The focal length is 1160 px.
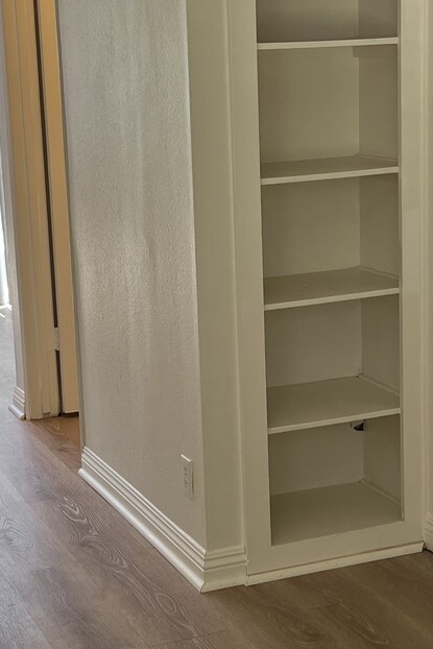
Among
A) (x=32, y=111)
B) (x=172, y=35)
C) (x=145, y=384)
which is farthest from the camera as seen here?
(x=32, y=111)

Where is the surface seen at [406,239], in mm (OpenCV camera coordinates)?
(558, -250, 3389)

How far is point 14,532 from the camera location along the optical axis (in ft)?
12.7

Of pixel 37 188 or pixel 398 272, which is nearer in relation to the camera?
pixel 398 272

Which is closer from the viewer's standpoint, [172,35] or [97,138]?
[172,35]

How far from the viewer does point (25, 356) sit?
5.05 meters

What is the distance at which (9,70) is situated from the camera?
4.81 metres

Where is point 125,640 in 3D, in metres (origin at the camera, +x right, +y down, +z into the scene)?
(-0.24, 0.84, 3.09)

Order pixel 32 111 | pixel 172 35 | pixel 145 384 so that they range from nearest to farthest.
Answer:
1. pixel 172 35
2. pixel 145 384
3. pixel 32 111

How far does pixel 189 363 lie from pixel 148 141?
0.69m

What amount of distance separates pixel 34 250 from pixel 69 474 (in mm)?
1057

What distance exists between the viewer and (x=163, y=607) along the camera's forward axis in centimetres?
326

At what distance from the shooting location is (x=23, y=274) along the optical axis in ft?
16.4

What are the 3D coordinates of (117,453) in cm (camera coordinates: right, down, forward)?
(-35, 45, 408)

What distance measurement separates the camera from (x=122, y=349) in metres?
3.93

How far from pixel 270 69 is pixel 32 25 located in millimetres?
1697

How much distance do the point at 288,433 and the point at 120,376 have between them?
0.63 metres

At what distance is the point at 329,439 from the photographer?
12.6 ft

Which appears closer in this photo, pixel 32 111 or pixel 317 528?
pixel 317 528

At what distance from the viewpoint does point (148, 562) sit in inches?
141

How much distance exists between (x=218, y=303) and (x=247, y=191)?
1.06 ft

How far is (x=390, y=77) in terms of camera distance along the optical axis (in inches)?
136

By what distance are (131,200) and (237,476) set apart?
0.95m
